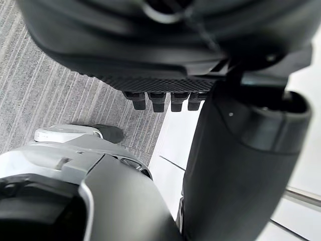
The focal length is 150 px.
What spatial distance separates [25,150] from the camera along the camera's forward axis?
0.14 m

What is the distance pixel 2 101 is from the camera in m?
0.49

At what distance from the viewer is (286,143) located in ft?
0.15

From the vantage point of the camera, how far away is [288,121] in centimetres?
4.4

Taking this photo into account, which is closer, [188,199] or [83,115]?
[188,199]

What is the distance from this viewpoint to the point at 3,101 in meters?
0.49

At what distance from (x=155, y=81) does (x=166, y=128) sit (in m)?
0.51

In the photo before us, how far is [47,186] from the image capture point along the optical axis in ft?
0.38

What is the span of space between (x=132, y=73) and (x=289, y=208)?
17.2cm

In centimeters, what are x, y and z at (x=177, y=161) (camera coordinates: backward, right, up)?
(-38.9, 2.6, -8.4)

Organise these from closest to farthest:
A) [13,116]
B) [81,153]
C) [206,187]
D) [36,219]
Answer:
[206,187] → [36,219] → [81,153] → [13,116]

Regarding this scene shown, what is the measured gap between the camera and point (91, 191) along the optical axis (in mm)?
69

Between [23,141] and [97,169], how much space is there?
62.0 cm

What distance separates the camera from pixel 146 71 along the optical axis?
0.06m

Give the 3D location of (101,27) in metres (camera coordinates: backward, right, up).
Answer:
(-0.043, -0.019, 0.029)

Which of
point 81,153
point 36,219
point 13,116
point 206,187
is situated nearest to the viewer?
point 206,187

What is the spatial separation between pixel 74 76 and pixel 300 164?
0.65m

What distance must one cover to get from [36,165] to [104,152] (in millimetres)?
60

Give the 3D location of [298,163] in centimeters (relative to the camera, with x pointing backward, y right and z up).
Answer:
(-14.0, 12.2, -3.2)

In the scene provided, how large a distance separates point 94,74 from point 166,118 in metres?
0.57

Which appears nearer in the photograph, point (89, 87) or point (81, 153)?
point (81, 153)

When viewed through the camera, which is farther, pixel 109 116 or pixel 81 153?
pixel 109 116

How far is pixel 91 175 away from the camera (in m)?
0.09
